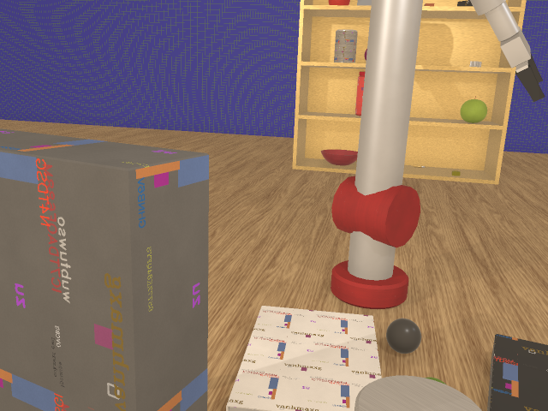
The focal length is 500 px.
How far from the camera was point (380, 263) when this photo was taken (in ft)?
2.289

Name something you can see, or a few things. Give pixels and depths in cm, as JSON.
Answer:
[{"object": "ball", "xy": [403, 336], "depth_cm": 56.3}]

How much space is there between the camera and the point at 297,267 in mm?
836

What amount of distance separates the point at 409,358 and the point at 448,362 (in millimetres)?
43

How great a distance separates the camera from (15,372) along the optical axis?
26.5 centimetres

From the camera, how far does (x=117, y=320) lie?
0.221 m

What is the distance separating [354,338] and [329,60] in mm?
1442

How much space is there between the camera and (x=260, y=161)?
74.59 inches

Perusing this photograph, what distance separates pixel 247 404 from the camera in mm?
447

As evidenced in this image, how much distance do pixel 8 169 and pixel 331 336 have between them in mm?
422

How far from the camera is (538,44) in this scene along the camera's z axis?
235.5 cm

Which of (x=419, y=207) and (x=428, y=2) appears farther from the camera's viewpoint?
(x=428, y=2)

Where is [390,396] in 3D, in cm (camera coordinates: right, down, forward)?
(7.3, 12.0, 31.6)

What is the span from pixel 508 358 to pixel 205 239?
0.407 m

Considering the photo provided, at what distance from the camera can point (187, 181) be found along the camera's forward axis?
237 millimetres

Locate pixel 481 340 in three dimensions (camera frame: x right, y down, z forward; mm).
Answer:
(257, 167, 619)

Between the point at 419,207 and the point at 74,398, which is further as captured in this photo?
the point at 419,207

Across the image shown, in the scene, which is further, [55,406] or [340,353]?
[340,353]
